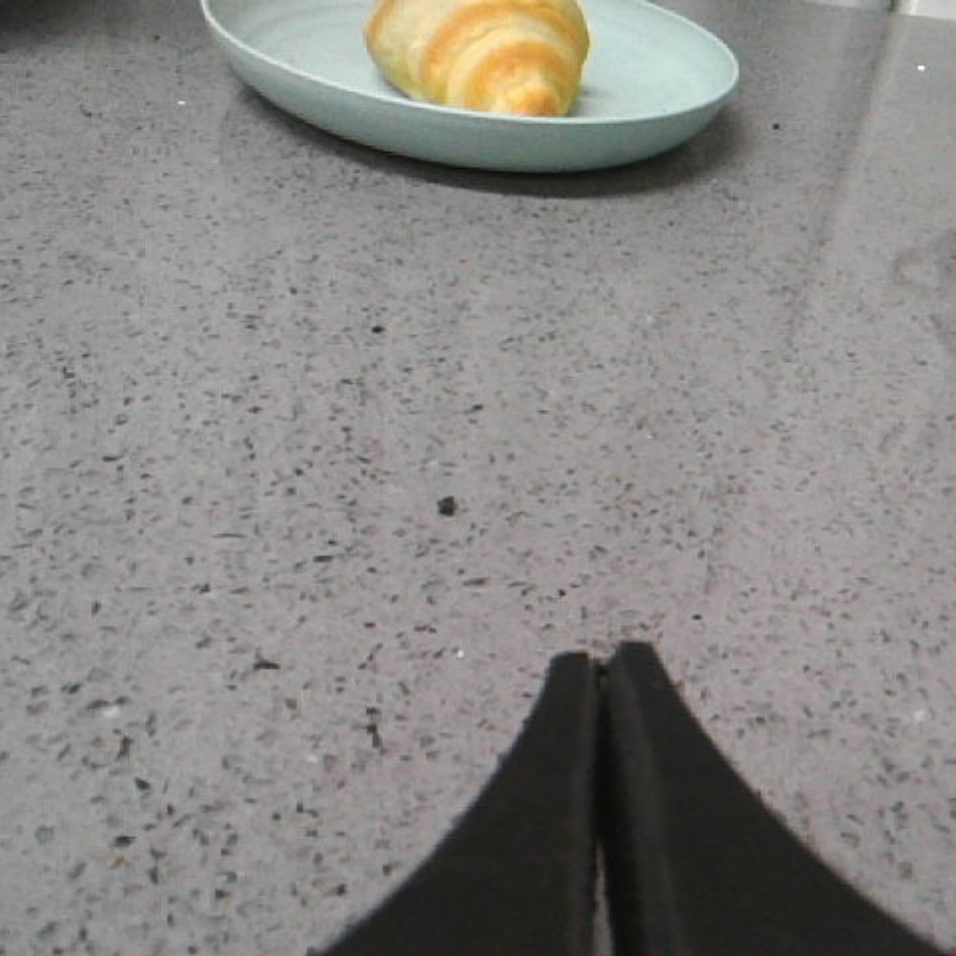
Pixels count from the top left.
Question: How far is the plate at (640,90) beyond where the jaws currently end, along the gripper axis?
Answer: Approximately 13.7 inches

Question: What left/right and up/down correction puts the plate at (640,90) dead ahead of the jaws?
Answer: Right 0.7 inches; up 2.8 inches

